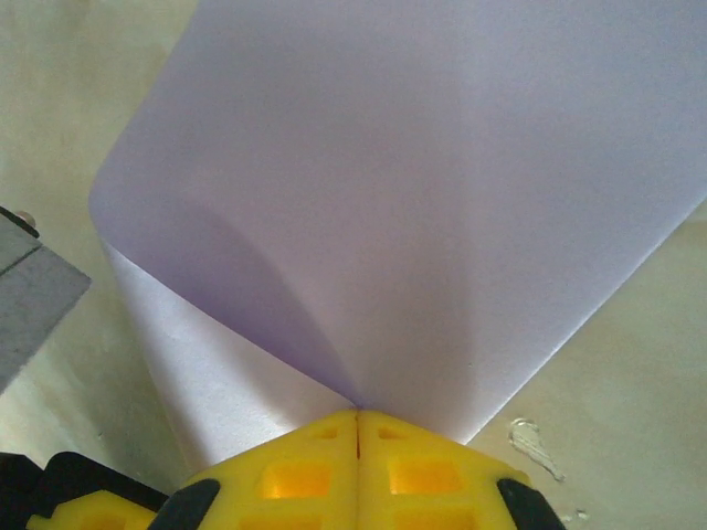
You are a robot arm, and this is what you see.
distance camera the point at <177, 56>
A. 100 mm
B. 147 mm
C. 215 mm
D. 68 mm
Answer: A. 100 mm
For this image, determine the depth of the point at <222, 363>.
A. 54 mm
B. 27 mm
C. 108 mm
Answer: C. 108 mm
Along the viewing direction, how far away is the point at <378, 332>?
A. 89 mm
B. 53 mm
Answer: A. 89 mm
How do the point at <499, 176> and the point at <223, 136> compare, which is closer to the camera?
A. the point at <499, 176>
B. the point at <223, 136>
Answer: A. the point at <499, 176>
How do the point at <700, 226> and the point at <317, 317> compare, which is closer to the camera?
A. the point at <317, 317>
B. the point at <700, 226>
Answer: B. the point at <700, 226>
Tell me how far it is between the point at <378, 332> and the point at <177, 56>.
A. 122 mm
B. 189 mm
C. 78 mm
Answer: C. 78 mm
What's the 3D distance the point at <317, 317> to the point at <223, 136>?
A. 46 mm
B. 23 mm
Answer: A. 46 mm
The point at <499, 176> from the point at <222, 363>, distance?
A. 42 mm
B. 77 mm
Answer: B. 77 mm
